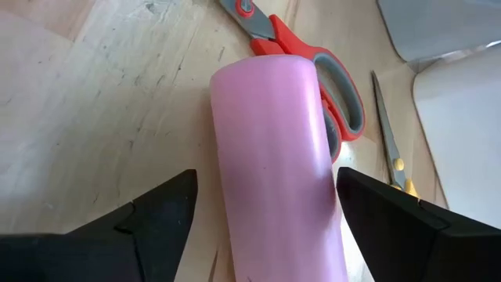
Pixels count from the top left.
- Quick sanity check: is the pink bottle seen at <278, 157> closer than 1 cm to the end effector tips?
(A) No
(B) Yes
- (A)
